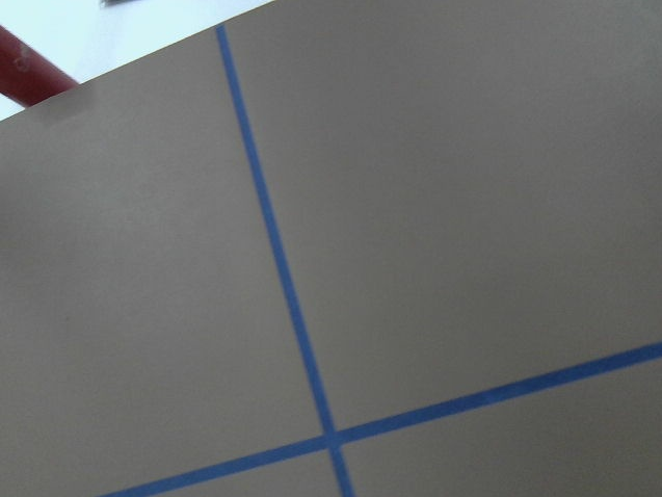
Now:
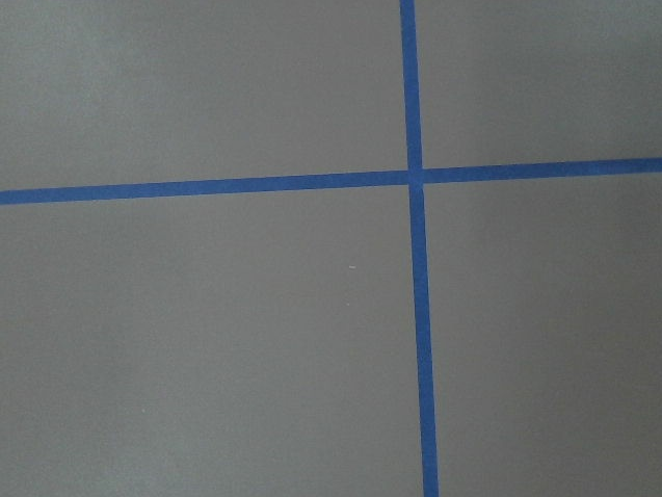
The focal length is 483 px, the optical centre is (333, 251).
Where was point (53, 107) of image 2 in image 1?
[34, 438]
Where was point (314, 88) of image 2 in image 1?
[229, 377]
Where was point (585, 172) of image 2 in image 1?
[479, 403]
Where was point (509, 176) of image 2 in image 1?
[411, 422]
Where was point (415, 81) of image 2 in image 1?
[309, 352]
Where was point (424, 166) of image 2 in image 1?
[337, 428]
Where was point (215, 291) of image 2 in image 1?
out of view
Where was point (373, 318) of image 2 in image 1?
out of view
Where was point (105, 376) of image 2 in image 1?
out of view
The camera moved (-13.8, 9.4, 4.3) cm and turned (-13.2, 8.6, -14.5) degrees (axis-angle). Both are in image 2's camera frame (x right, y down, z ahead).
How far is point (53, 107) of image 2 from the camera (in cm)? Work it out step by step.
Match in image 1: (34, 438)
Lens distortion: small
With the camera's turn undone = (34, 438) rotated by (13.2, -8.6, 14.5) degrees = (-87, 240)
Shift in x = -87 - 53 = -140 px
Pixels from centre = -87 - 333 = -420 px
Depth = (focal length · move right - pixels from centre · move ahead) / shift = (483 · (-13.8) - (-420) · 4.3) / (-140) = (-6665.4 - (-1806)) / (-140) = -4859.4 / (-140) = 34.7 cm
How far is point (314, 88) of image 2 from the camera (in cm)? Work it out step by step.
Match in image 1: (229, 377)
Lens distortion: small
With the camera's turn undone = (229, 377) rotated by (13.2, -8.6, 14.5) degrees = (139, 228)
Shift in x = 139 - 314 = -175 px
Pixels from centre = 139 - 333 = -194 px
Depth = (focal length · move right - pixels from centre · move ahead) / shift = (483 · (-13.8) - (-194) · 4.3) / (-175) = (-6665.4 - (-834.2)) / (-175) = -5831.2 / (-175) = 33.3 cm
